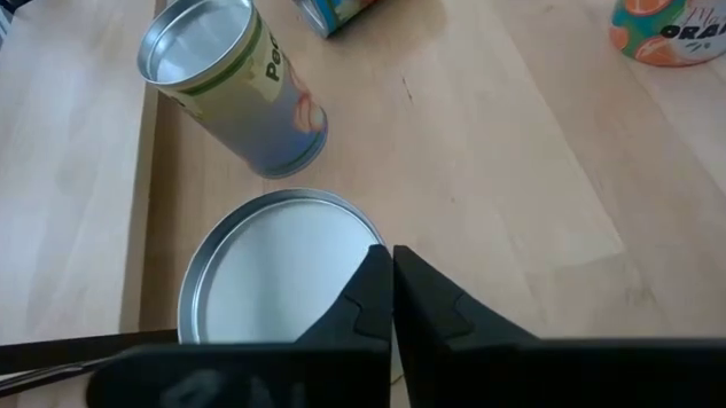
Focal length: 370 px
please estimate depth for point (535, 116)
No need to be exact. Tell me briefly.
Depth: 217 millimeters.
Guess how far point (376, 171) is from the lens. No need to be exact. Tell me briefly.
Around 235 millimeters.
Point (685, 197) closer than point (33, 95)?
yep
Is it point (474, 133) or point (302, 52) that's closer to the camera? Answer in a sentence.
I'd say point (474, 133).
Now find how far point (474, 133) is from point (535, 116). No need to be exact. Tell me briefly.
~35 millimeters
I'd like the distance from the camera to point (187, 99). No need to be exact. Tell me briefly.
About 183 millimeters from the camera.
